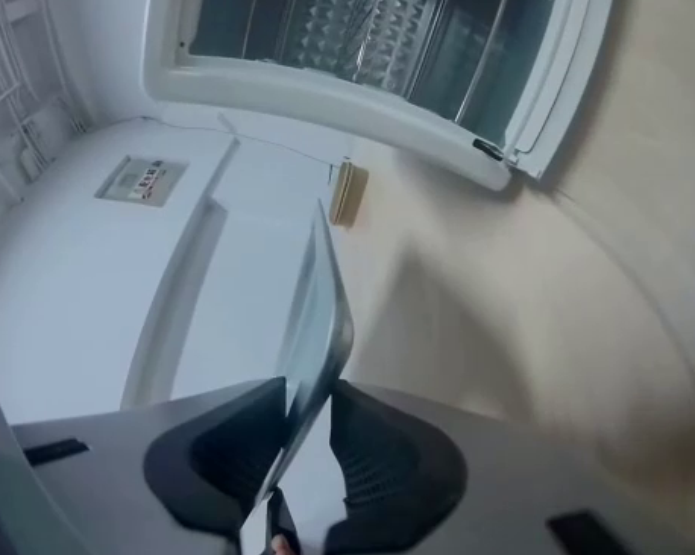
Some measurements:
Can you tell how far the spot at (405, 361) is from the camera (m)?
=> 0.263
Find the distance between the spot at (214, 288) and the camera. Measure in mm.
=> 1113
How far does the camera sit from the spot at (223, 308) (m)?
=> 1.087
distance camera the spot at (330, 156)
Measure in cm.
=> 164.8
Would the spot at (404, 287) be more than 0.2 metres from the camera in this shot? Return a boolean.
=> True
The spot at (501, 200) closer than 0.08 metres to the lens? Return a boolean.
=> False
